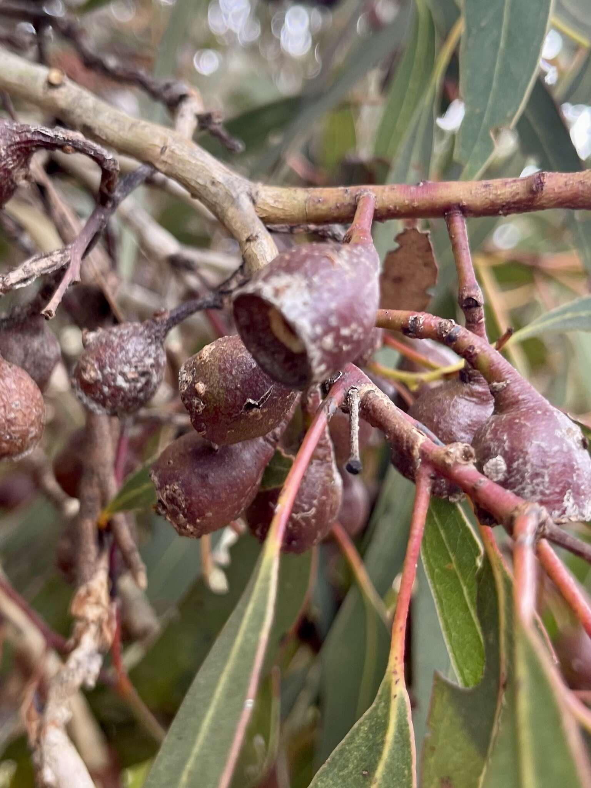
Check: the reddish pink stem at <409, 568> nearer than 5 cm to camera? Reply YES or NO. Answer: NO
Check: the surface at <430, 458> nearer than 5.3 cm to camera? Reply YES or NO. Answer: NO
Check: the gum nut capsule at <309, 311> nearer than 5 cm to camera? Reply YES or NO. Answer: NO
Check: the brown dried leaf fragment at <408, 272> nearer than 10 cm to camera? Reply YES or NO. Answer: NO
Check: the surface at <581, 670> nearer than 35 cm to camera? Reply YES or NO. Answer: YES
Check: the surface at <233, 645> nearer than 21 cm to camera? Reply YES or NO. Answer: YES
